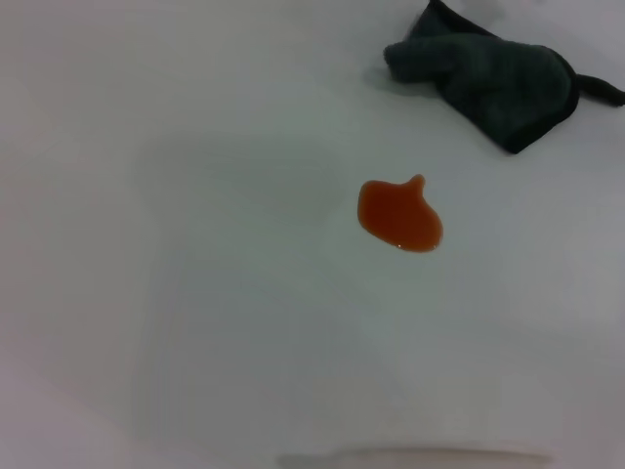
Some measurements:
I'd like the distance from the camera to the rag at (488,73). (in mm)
Roughly 346 mm.
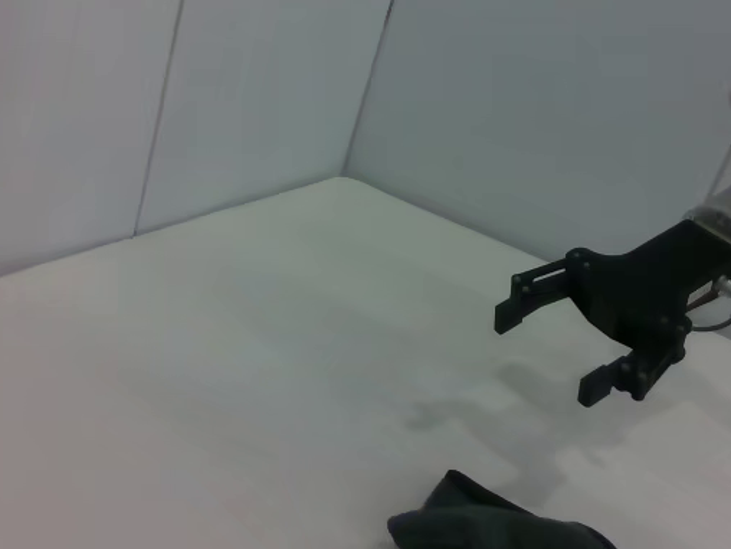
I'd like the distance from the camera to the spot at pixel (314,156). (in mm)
Roughly 960 mm.
